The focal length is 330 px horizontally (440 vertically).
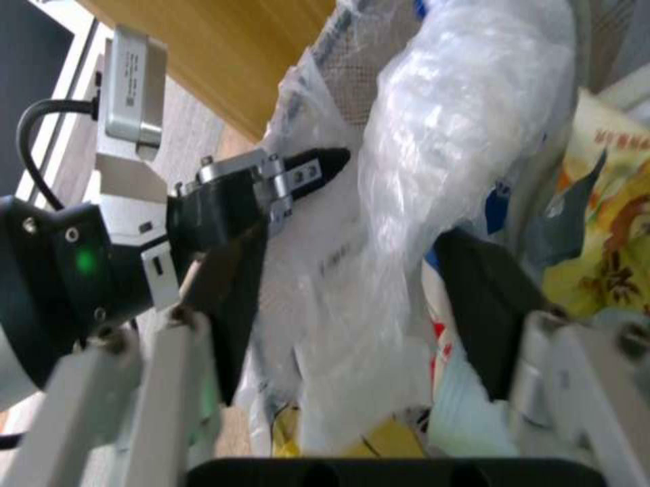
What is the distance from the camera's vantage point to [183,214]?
15.4cm

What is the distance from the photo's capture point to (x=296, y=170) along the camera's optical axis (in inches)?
6.73

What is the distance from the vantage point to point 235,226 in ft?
0.509

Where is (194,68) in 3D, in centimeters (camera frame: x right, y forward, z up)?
(-17.2, 42.3, 17.1)

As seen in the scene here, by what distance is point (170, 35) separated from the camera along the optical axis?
0.399 meters

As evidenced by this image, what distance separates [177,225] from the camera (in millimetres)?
156

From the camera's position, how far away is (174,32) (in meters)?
0.401

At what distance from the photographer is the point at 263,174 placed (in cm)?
16.3

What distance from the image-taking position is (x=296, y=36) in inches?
20.93

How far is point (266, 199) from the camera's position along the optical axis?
16.4cm

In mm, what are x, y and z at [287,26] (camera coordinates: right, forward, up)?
(-64, 518, 259)
